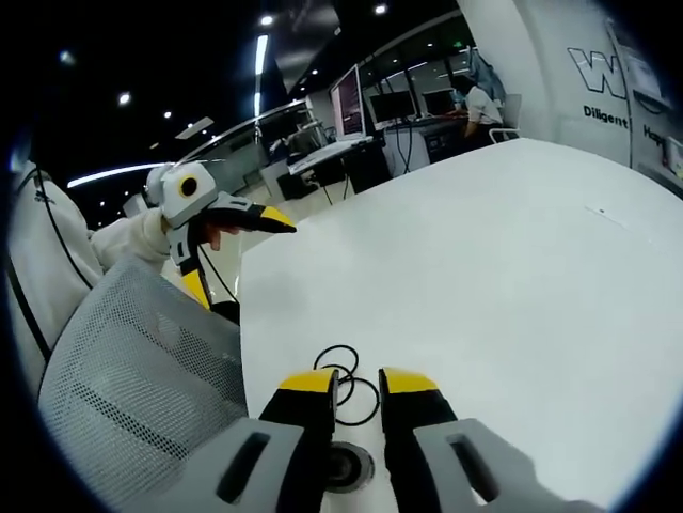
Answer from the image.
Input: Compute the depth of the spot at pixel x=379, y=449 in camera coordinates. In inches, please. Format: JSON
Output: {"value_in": 5}
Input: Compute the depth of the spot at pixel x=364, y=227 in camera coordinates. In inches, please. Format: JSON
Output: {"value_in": 16}
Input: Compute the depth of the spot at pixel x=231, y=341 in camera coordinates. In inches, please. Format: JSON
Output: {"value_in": 11}
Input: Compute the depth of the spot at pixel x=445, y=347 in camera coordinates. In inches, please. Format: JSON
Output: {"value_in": 7}
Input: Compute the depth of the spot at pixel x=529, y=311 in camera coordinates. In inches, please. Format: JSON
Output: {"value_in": 6}
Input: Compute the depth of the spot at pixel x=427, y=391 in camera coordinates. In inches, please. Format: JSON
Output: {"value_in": 3}
